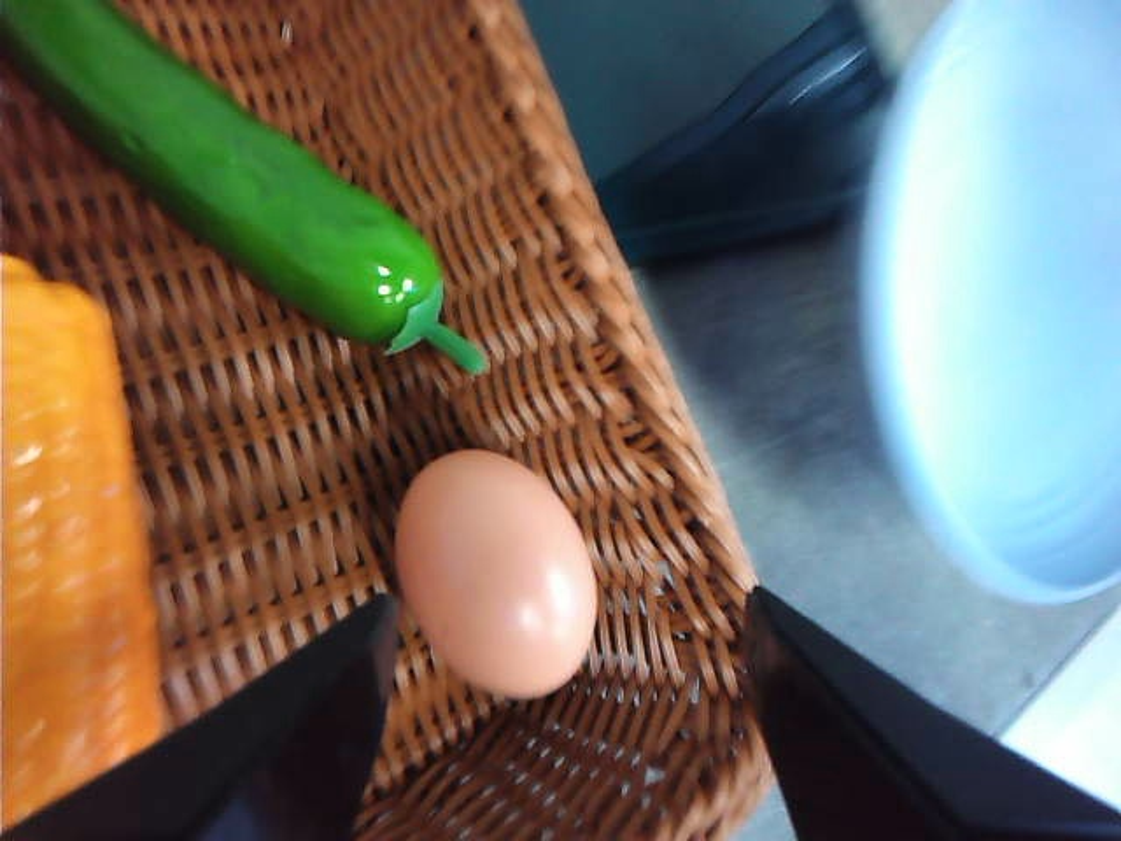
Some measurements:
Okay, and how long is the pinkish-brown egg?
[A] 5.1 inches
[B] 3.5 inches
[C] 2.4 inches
[C]
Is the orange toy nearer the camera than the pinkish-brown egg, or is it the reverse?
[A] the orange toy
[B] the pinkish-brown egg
[A]
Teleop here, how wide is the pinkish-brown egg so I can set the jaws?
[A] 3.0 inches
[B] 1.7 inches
[B]
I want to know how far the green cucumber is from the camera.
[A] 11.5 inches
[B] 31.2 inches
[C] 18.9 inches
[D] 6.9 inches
[D]
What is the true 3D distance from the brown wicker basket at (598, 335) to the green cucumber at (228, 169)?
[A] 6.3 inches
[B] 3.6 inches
[B]
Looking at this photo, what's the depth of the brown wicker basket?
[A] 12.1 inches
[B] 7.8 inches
[B]
